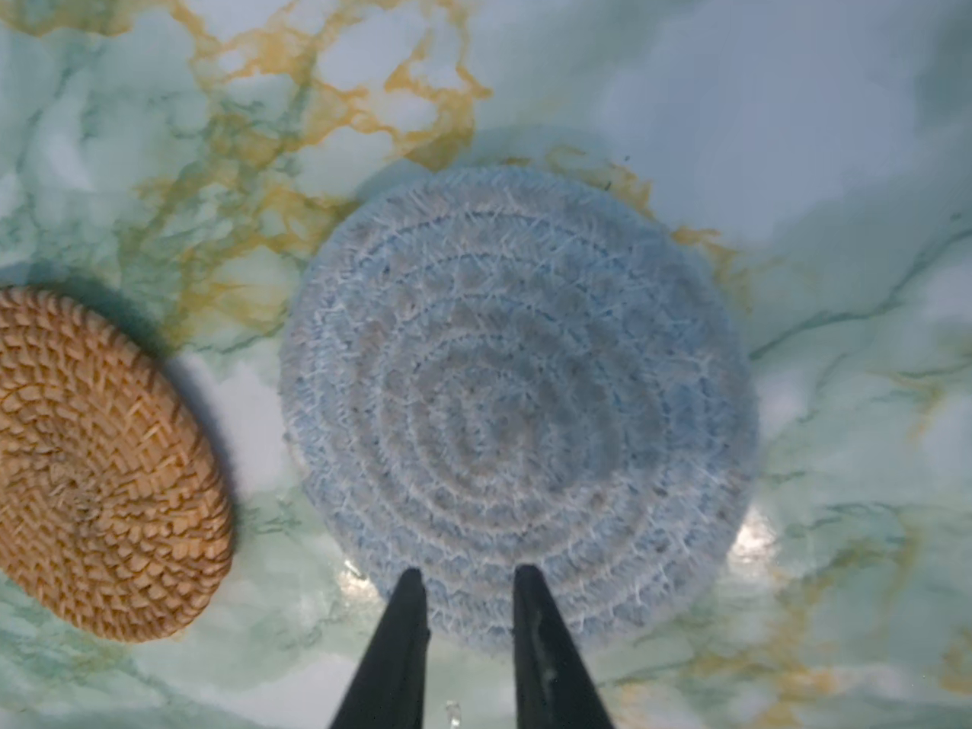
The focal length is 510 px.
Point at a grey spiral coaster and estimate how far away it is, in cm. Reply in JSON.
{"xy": [518, 404], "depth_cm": 10.7}
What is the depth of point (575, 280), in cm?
9.9
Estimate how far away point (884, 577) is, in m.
0.10
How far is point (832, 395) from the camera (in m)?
0.10
